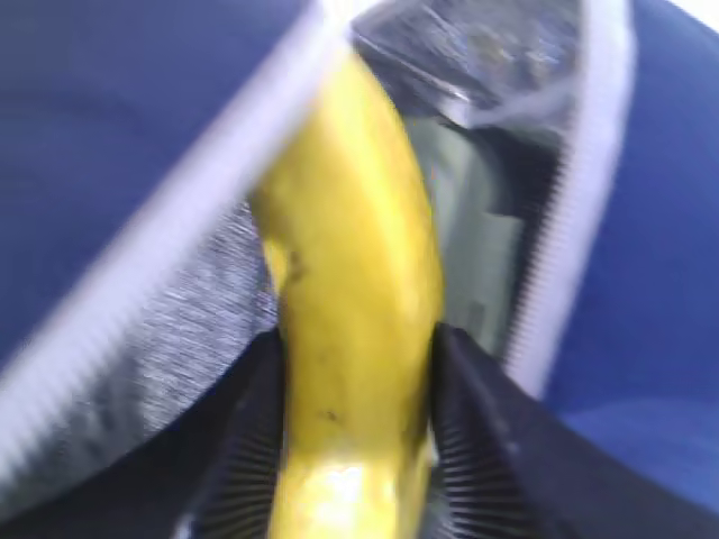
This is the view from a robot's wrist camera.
**Question:** distance camera the surface at (484, 464)
Give it in millimetres. Digits only.
**Answer:** 81

**Question:** Say how far the surface at (661, 508) is from the surface at (484, 464). Give it in millimetres. Digits only.
**Answer:** 26

**Question:** distance camera the surface at (471, 518)
Give it in millimetres. Digits only.
**Answer:** 91

**Question:** From the camera, how far is the surface at (215, 436)? Give it in millimetres. Digits only.
**Answer:** 78

**Question:** Which would the camera see as farther away: the surface at (574, 520) or the surface at (426, 385)?
**Answer:** surface at (426, 385)

